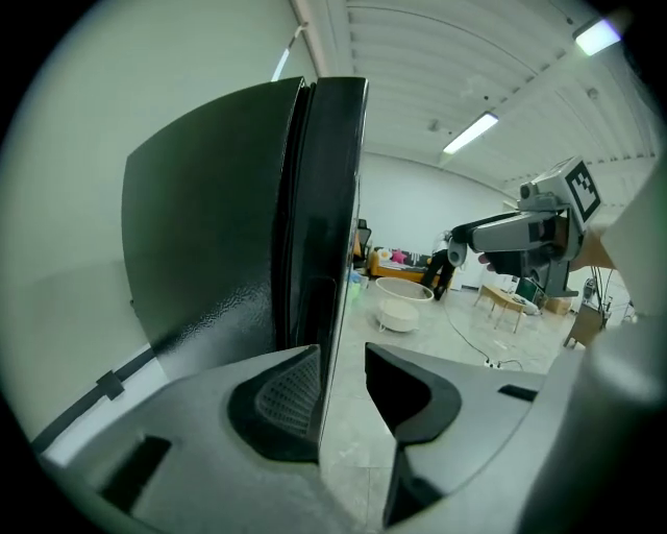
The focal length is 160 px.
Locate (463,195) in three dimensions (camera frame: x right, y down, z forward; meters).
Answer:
(2.845, -1.659, 2.886)

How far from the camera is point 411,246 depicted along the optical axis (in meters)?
3.338

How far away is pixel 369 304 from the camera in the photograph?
6.704 ft

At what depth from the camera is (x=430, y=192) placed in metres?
2.982

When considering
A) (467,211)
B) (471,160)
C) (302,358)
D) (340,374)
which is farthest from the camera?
(467,211)

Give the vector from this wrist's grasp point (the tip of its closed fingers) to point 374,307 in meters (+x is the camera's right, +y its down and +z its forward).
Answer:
(0.451, 0.462, 1.878)

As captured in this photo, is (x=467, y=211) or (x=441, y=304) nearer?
(x=441, y=304)

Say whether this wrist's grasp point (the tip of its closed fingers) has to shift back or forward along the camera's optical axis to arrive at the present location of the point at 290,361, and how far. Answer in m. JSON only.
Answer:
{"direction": "back", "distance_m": 0.028}

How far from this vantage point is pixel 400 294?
1771 mm

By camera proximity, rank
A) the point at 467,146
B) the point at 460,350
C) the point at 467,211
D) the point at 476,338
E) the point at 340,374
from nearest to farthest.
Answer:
the point at 340,374
the point at 460,350
the point at 476,338
the point at 467,146
the point at 467,211

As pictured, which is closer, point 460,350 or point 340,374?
point 340,374

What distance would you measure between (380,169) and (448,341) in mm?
3325

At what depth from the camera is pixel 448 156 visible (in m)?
2.310

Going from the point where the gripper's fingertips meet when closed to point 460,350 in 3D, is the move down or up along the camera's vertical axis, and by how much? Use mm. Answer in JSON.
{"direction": "down", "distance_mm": 828}

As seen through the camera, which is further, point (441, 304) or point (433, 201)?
point (433, 201)

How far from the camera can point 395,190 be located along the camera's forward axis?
3073 millimetres

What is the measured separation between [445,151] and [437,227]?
5.273 ft

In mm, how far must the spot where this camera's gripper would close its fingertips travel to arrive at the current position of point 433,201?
3872

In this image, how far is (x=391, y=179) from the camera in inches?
119.20

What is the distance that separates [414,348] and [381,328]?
1.245 ft

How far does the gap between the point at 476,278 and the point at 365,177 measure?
3706 mm

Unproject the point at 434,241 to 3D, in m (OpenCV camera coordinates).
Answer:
(2.144, -0.593, 3.237)

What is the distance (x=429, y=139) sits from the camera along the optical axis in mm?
2218

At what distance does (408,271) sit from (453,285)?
141.6cm

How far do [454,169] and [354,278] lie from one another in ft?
11.107

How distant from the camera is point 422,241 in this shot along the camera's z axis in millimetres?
3275

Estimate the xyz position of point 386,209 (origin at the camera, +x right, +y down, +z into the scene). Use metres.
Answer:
(1.003, -1.257, 3.194)
